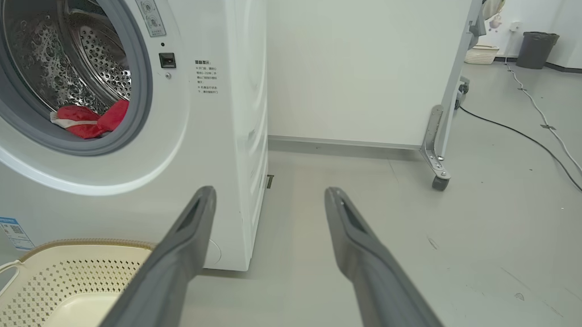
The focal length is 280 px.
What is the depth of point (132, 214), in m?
0.520
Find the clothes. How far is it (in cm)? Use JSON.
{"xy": [86, 121], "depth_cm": 52.2}
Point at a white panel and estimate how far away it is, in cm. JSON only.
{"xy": [361, 50], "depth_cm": 82.7}
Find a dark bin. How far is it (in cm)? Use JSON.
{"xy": [537, 49], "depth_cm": 225.0}
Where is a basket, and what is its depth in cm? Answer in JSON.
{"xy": [9, 306], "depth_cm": 44.5}
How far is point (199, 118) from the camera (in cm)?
40.2
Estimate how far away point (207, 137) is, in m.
0.418
